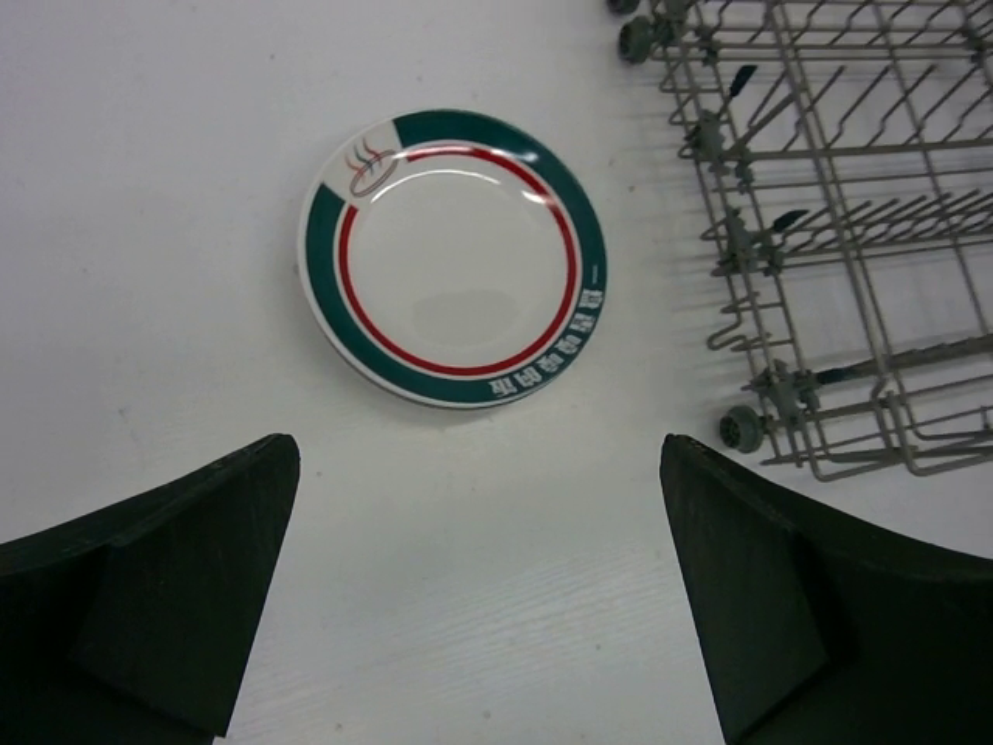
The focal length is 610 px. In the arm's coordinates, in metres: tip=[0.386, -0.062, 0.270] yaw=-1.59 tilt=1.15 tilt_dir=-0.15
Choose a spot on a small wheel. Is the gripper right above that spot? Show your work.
Small wheel: at (742, 433)
Spot straight below the gripper: (384, 502)
Gap right in the image: about 0.245 m
Gap up in the image: about 0.048 m
Image right, in the arm's axes = (cos(yaw), sin(yaw)) = (cos(-1.59), sin(-1.59)) = (-0.019, -1.000)
Image up, in the arm's axes = (-sin(yaw), cos(yaw)) = (1.000, -0.019)
Move = gap right * image right + gap up * image up = 0.245 * (-0.019, -1.000) + 0.048 * (1.000, -0.019) = (0.043, -0.246) m
New position = tip + move = (0.386, -0.062) + (0.043, -0.246) = (0.429, -0.308) m
Length of the move = sqrt(0.043^2 + (-0.246)^2) = 0.250 m
Lined up (within 0.02 m)? 0.250 >= 0.02, so no
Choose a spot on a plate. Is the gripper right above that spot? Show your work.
Plate: at (453, 259)
Spot straight below the gripper: (384, 502)
Gap right in the image: about 0.038 m
Gap up in the image: about 0.163 m
Image right, in the arm's axes = (cos(yaw), sin(yaw)) = (cos(-1.59), sin(-1.59)) = (-0.019, -1.000)
Image up, in the arm's axes = (-sin(yaw), cos(yaw)) = (1.000, -0.019)
Move = gap right * image right + gap up * image up = 0.038 * (-0.019, -1.000) + 0.163 * (1.000, -0.019) = (0.162, -0.041) m
New position = tip + move = (0.386, -0.062) + (0.162, -0.041) = (0.548, -0.103) m
Length of the move = sqrt(0.162^2 + (-0.041)^2) = 0.167 m
Lined up (within 0.02 m)? 0.167 >= 0.02, so no
